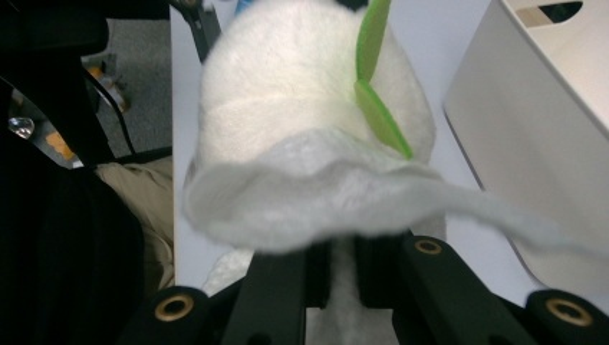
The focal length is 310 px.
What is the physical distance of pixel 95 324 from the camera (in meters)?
0.324

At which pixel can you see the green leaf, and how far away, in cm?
(377, 108), 10.4 cm

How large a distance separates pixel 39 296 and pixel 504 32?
0.481m

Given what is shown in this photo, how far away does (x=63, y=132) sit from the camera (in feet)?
1.751

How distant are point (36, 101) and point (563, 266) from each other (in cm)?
68.2

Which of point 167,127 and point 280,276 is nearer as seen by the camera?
point 280,276

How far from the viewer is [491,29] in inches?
10.56

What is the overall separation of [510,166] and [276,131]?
264 mm

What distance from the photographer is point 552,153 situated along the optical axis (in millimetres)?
234

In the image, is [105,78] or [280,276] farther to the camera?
[105,78]

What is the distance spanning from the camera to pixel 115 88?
119.8cm

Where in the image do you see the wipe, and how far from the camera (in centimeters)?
(309, 201), 8.3 centimeters

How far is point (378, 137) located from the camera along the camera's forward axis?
0.109 m

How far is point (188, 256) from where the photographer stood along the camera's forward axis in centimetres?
29.7

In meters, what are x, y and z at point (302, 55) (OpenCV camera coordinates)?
(-0.001, -0.050, 0.132)

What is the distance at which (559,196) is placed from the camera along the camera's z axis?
0.235 m

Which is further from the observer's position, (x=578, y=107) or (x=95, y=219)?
(x=95, y=219)

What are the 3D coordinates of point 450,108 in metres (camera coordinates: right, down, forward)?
(0.169, -0.074, 0.360)

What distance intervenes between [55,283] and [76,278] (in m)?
0.018
